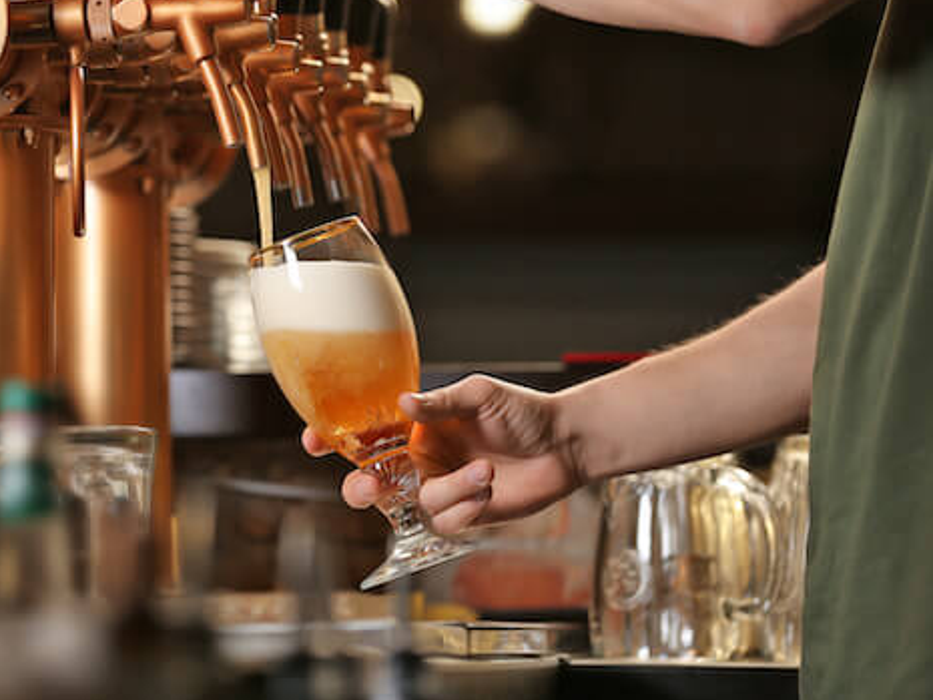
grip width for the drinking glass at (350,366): 0.08 m
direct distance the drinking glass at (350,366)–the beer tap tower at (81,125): 0.20 m
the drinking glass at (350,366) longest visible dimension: 0.19 m
